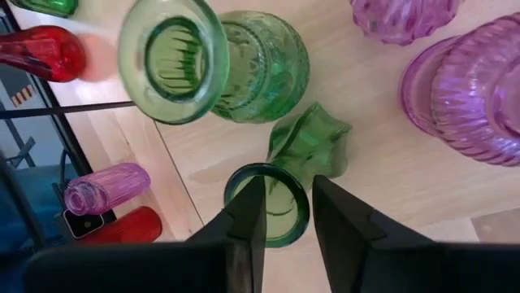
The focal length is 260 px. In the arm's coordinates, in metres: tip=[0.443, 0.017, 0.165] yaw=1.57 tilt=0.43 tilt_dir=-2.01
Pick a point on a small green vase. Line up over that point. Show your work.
Small green vase: at (279, 219)
Spot straight below the gripper: (284, 190)
Offset right in the picture ≈ -0.001 m
Offset up in the picture ≈ -0.012 m
Picture right, in the arm's axes = (cos(yaw), sin(yaw)) = (cos(1.57), sin(1.57)) = (0.001, 1.000)
Picture up, in the arm's axes = (-sin(yaw), cos(yaw)) = (-1.000, 0.001)
Move = offset right × picture right + offset up × picture up = -0.001 × (0.001, 1.000) + (-0.012) × (-1.000, 0.001) = (0.012, -0.001) m
Goal = tip + move = (0.443, 0.017) + (0.012, -0.001) = (0.455, 0.016) m
Length of the move = √(0.012² + (-0.001)²) = 0.012 m
Lined up already (within 0.02 m)? 0.012 < 0.02, so yes
